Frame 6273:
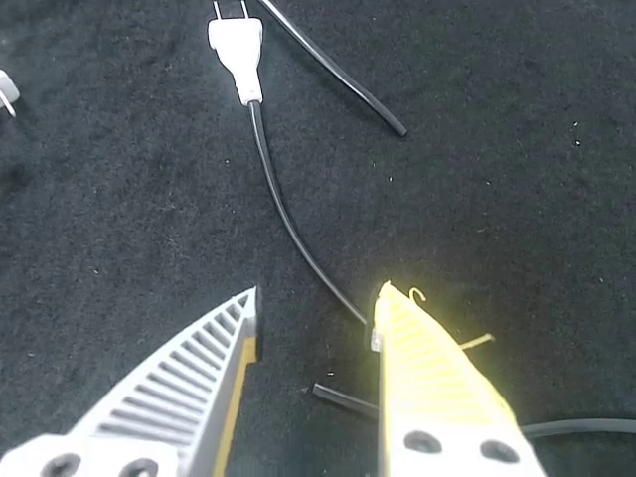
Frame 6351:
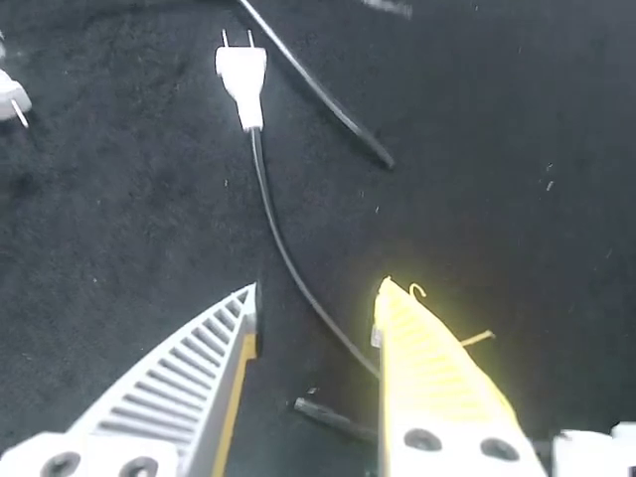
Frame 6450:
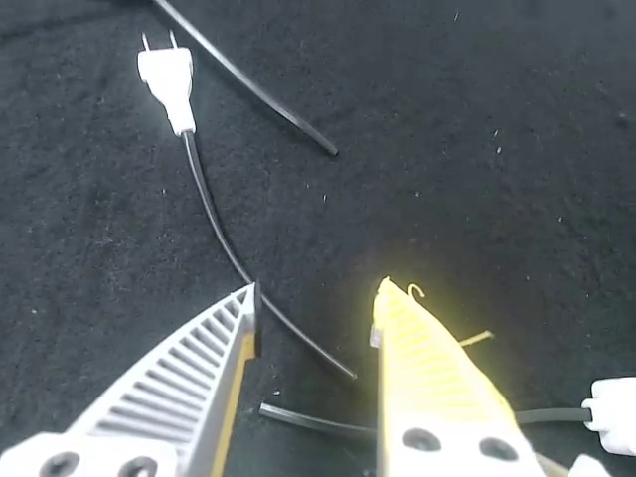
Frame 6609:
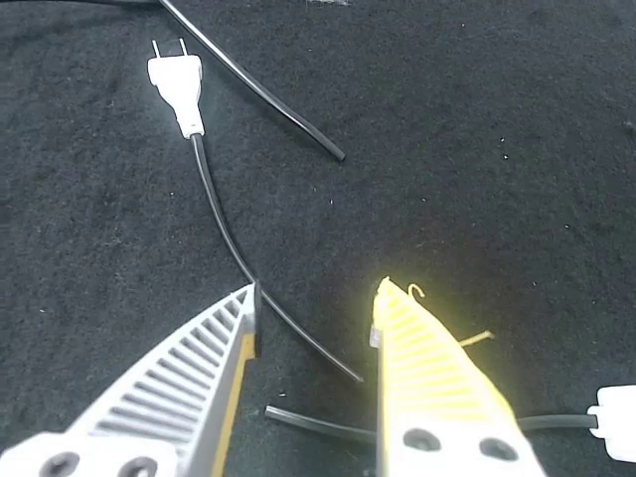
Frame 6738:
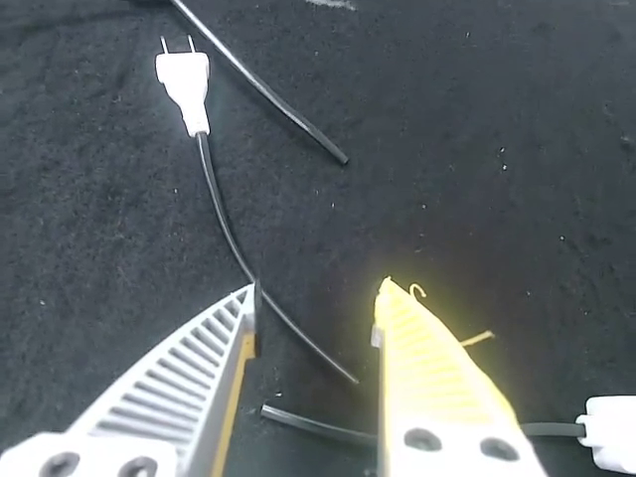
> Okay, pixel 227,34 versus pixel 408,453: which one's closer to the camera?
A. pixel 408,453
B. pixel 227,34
A
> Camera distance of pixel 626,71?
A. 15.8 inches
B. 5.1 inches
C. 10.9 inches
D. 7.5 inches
C
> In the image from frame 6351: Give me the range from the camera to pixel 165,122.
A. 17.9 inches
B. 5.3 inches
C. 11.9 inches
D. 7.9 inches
D
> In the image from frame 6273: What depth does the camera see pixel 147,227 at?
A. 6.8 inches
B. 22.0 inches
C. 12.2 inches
A
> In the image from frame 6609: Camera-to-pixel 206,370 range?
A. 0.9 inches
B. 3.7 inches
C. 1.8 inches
B
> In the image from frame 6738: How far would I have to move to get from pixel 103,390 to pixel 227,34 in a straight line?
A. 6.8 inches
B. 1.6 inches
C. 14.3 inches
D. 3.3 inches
A
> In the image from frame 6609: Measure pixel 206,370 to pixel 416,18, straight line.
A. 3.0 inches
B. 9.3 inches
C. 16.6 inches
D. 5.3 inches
B
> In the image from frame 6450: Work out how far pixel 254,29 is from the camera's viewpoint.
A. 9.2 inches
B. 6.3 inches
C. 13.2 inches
A
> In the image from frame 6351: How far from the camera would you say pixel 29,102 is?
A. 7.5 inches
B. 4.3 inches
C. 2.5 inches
A
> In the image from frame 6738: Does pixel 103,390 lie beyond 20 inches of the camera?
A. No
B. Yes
A
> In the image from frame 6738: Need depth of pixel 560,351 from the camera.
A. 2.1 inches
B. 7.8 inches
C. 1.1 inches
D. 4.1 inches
B
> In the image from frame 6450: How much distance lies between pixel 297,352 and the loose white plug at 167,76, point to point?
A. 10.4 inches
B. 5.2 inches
B
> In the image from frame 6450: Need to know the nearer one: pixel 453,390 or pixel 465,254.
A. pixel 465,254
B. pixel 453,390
B
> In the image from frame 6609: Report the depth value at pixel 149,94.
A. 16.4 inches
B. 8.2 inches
B
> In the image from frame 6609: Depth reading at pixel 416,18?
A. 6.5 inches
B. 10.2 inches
B
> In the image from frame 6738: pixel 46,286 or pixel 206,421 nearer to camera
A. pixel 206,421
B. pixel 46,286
A
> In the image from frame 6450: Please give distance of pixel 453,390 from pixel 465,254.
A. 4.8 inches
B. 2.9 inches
A
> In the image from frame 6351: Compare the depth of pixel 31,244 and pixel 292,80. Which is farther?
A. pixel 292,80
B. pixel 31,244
A
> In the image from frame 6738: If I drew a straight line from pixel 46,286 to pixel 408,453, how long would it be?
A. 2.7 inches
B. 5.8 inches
B
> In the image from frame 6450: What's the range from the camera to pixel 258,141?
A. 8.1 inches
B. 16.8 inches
A
